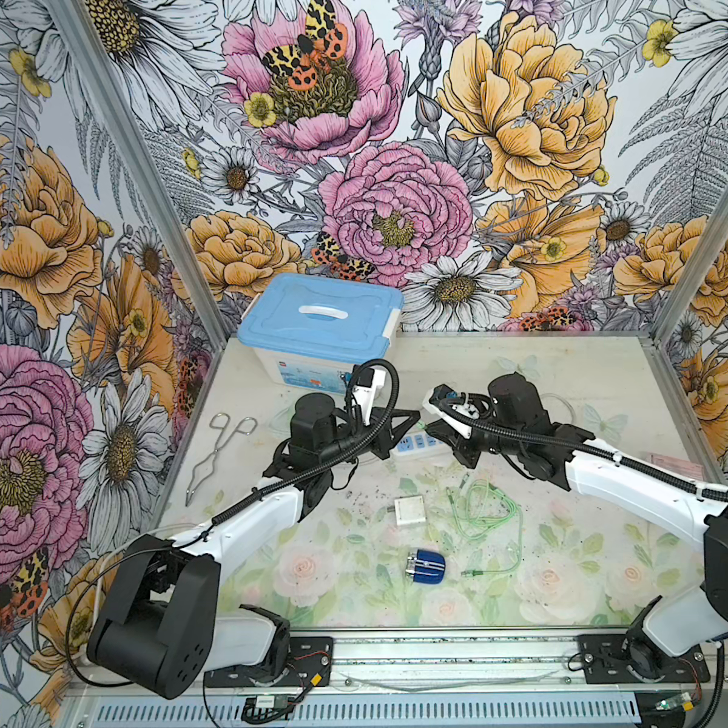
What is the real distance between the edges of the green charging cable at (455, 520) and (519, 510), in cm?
13.0
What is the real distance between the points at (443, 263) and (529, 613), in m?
0.767
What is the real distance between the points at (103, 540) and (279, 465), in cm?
42.2
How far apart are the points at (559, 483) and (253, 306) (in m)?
0.791
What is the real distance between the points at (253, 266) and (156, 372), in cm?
33.0
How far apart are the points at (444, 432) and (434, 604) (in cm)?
31.9
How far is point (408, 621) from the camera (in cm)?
80.1
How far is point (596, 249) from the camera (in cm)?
108.3
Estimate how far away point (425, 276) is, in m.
1.151
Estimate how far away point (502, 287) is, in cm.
116.6
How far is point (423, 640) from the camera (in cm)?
79.0
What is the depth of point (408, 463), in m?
0.988
